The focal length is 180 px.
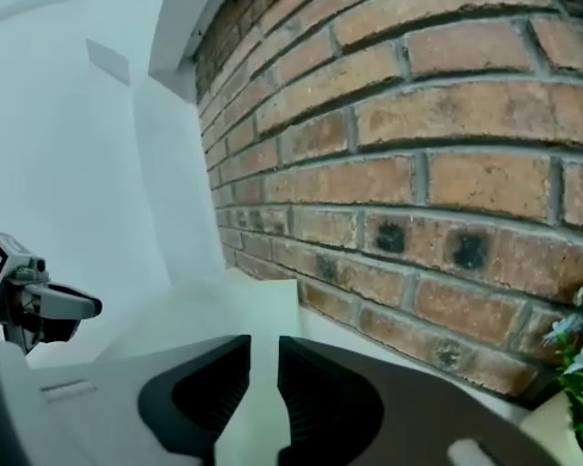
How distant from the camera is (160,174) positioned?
43.5cm

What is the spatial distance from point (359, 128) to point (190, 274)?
1.904ft

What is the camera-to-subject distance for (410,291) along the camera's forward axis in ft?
0.562

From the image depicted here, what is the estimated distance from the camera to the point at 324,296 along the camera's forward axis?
0.269 meters

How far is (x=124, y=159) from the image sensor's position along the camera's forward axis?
14.80 inches

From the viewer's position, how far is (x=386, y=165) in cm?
16.7

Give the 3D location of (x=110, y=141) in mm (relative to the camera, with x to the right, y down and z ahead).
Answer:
(-505, -283, 339)

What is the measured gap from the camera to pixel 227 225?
484mm

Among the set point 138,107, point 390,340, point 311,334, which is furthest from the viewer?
point 138,107

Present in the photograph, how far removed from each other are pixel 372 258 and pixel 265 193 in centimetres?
21.0

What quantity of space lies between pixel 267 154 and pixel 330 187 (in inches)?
5.29

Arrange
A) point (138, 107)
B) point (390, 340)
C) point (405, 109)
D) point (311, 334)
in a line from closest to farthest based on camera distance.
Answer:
point (405, 109)
point (390, 340)
point (311, 334)
point (138, 107)

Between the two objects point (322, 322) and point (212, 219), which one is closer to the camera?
point (322, 322)

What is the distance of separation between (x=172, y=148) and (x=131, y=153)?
4.80 inches

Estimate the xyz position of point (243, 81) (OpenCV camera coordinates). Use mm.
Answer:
(-81, -291, 284)

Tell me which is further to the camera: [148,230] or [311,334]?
[148,230]

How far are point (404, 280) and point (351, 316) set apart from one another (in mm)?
98

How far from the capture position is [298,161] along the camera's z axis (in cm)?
24.7

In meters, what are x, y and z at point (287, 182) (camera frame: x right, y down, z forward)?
(-0.005, -0.077, 0.273)

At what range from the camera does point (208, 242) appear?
0.542 m

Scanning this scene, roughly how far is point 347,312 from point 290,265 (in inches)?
4.90

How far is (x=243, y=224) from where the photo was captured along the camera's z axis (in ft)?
1.342

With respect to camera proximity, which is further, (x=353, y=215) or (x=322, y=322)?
(x=322, y=322)
